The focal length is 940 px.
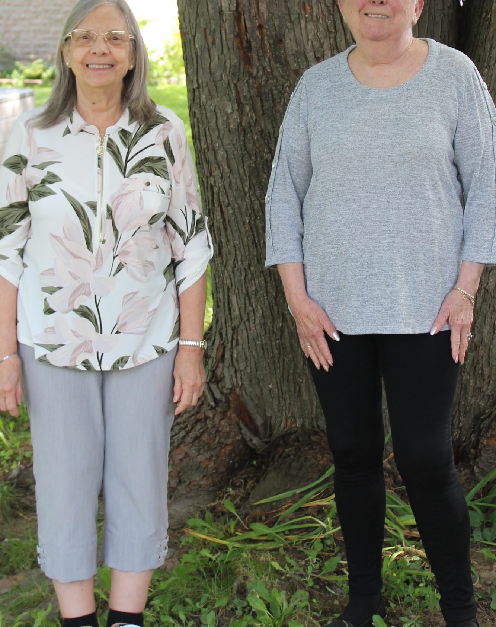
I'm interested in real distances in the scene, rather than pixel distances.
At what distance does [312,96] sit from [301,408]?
148 cm

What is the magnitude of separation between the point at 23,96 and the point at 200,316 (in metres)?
8.14

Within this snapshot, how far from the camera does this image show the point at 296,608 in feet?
9.98

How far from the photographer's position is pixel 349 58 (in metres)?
2.63

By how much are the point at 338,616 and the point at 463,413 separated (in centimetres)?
98

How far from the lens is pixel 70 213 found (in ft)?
8.47

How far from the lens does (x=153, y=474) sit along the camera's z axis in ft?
9.12

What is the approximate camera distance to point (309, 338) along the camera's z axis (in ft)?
8.56

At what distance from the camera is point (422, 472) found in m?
2.57

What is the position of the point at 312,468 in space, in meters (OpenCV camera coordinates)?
(0.25, 0.59, 3.61)

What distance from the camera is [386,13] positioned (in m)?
2.46

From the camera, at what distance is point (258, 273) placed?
3.56 m

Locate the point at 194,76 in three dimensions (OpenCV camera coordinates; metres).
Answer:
(-0.20, -0.87, 3.41)

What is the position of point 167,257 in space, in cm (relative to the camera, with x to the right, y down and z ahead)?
(-23, -16, 273)

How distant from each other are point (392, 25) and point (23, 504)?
8.49ft

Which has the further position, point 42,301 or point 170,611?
point 170,611

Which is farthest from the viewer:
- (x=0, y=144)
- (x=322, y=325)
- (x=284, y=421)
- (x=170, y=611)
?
(x=0, y=144)

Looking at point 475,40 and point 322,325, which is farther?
point 475,40

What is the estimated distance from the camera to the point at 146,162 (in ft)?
8.63

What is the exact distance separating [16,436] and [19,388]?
1873 mm

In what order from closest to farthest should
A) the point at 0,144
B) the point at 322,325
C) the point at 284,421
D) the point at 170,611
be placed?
1. the point at 322,325
2. the point at 170,611
3. the point at 284,421
4. the point at 0,144

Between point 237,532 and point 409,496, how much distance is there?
105 centimetres

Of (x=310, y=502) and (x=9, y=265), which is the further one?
(x=310, y=502)
